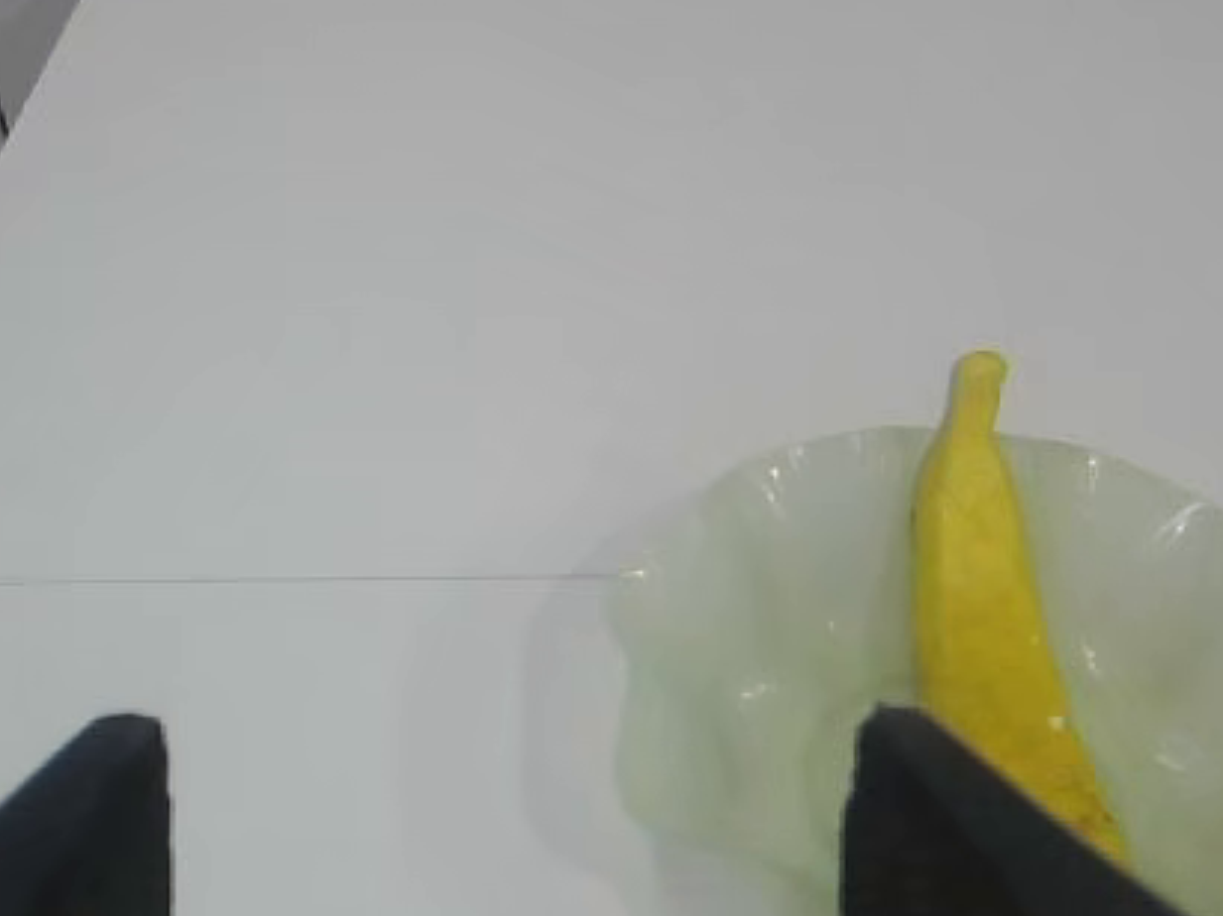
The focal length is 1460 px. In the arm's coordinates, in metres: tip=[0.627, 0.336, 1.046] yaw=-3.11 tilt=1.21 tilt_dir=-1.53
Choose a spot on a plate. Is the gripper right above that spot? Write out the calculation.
Plate: at (1221, 661)
Spot straight below the gripper: below the image
Error right in the image ≈ 0.214 m
Error up in the image ≈ 0.218 m
Image right, in the arm's axes = (cos(yaw), sin(yaw)) = (cos(-3.11), sin(-3.11)) = (-1.000, -0.032)
Image up, in the arm's axes = (-sin(yaw), cos(yaw)) = (0.032, -1.000)
Move = error right × image right + error up × image up = 0.214 × (-1.000, -0.032) + 0.218 × (0.032, -1.000) = (-0.207, -0.225) m
New position = tip + move = (0.627, 0.336) + (-0.207, -0.225) = (0.420, 0.111) m
Length of the move = √((-0.207)² + (-0.225)²) = 0.306 m
Lined up (within 0.02 m)? 0.306 ≥ 0.02, so no
